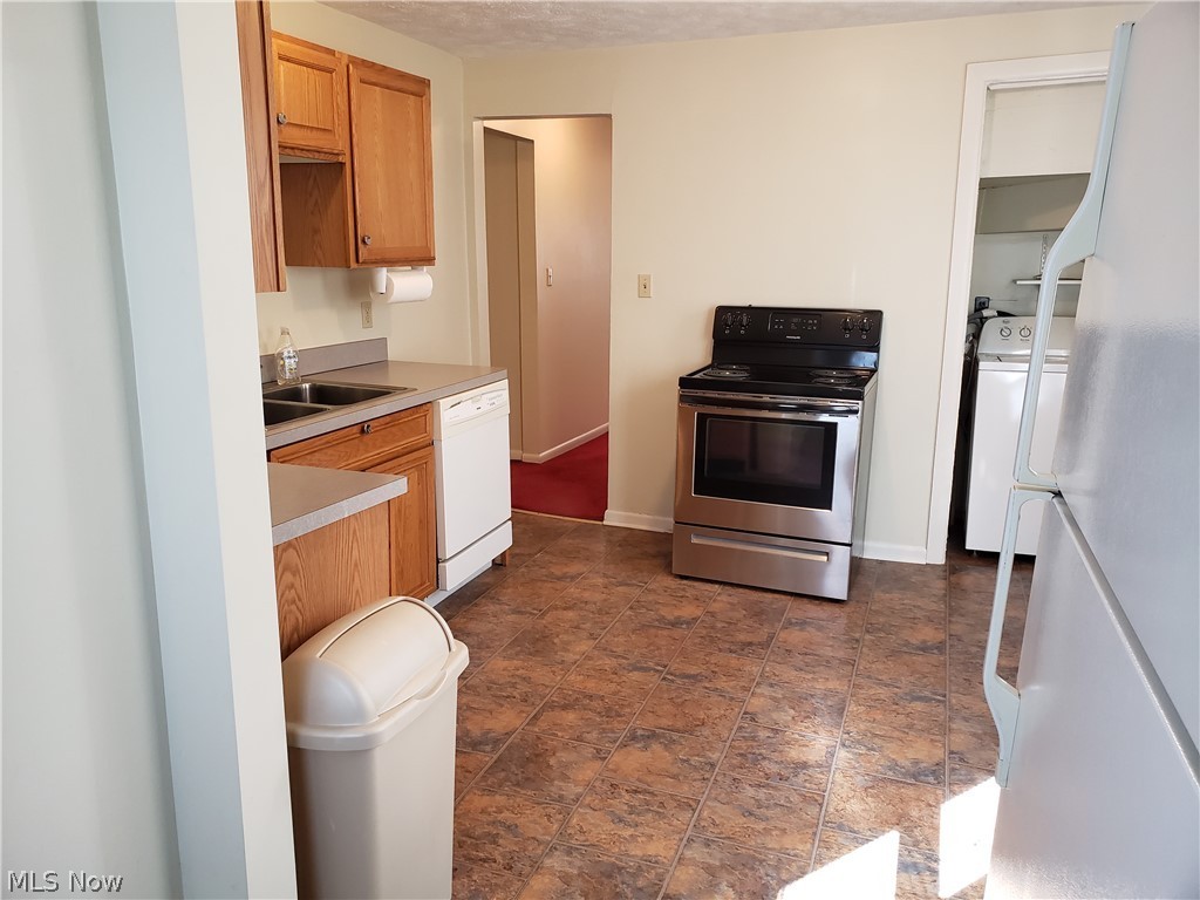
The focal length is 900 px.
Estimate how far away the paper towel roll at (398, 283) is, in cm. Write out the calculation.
Opposite edges: (371, 284), (433, 284)
Physical size ≈ 25.9 cm
Size in pixels = 433 − 371 = 62 px
Depth = focal length × physical size ÷ size in pixels = 900 × 25.9 ÷ 62 = 376.0 cm
